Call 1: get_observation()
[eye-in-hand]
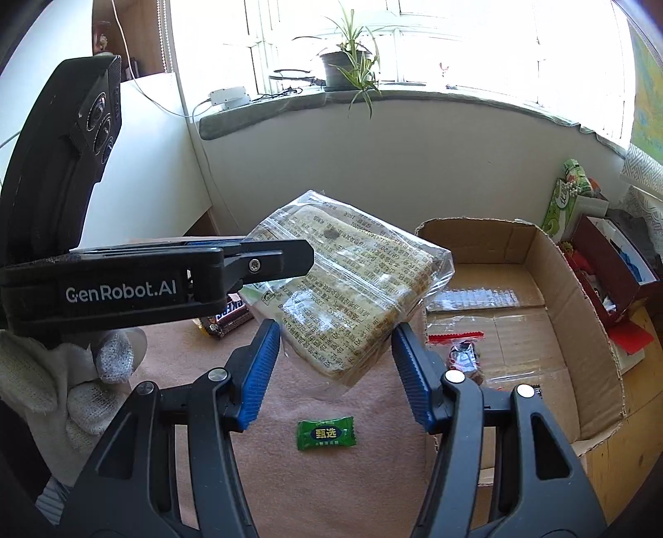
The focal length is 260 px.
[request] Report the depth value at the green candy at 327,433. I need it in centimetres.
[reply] 16.3
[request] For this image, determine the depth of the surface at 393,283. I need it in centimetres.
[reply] 11.3
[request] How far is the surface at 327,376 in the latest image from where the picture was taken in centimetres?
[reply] 10.1
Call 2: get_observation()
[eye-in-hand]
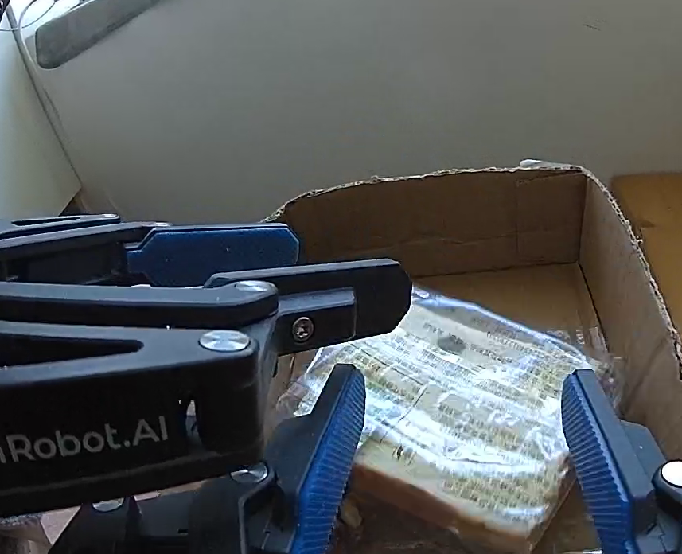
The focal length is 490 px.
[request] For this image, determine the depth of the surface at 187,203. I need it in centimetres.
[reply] 83.2
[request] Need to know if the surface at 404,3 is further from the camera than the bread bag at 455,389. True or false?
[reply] True.
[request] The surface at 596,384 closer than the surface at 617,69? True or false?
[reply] True.
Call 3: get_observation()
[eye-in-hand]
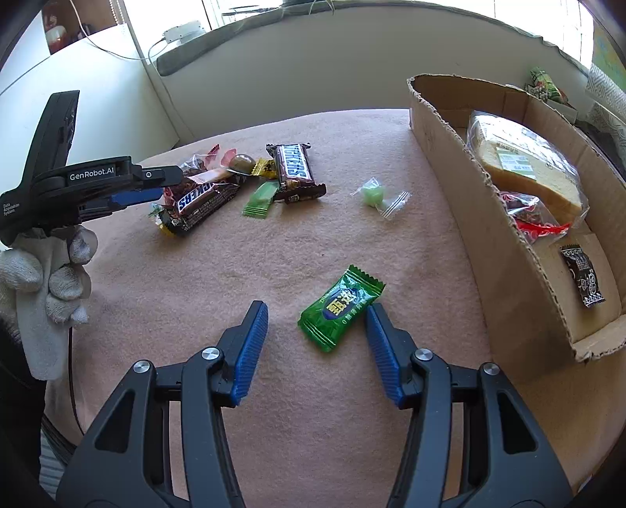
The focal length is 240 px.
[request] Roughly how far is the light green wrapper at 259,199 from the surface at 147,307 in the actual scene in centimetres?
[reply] 12.6
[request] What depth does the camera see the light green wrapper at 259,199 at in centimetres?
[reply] 19.1
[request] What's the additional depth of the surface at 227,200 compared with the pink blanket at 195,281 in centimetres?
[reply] 4.7
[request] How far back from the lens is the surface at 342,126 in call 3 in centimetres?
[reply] 24.4
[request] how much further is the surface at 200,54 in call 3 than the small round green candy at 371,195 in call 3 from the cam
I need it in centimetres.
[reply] 29.6
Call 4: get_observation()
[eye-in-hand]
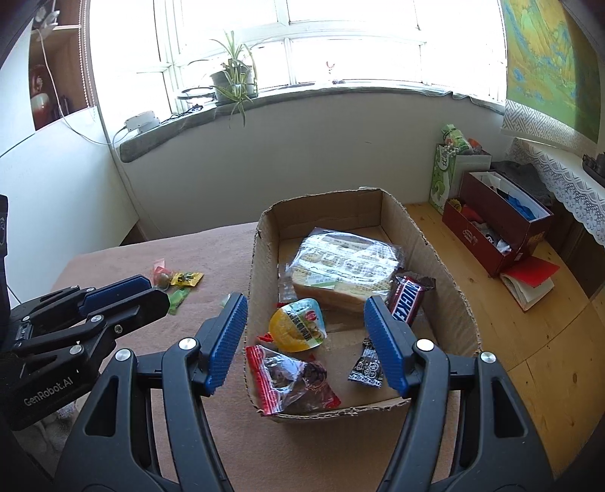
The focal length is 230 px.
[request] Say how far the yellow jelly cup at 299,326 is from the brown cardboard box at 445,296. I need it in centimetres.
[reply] 13.0
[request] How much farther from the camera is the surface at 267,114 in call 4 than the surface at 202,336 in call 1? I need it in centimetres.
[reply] 35.5
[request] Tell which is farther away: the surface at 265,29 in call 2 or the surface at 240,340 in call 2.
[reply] surface at 265,29 in call 2
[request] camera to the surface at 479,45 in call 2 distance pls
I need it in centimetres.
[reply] 57.0
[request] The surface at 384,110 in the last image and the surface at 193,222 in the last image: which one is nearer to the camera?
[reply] surface at 384,110 in the last image
